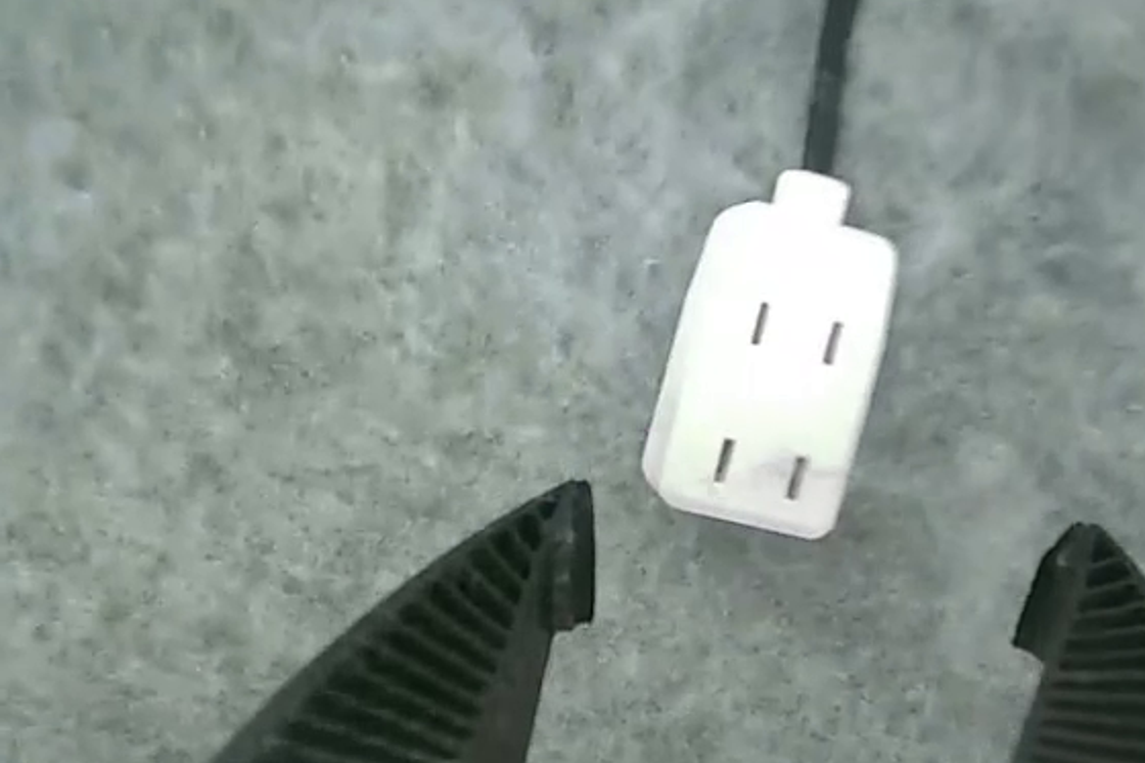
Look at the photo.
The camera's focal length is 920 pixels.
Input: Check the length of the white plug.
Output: 5.7 centimetres
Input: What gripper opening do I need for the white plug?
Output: 3.2 centimetres
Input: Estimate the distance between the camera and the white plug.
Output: 14.4 centimetres
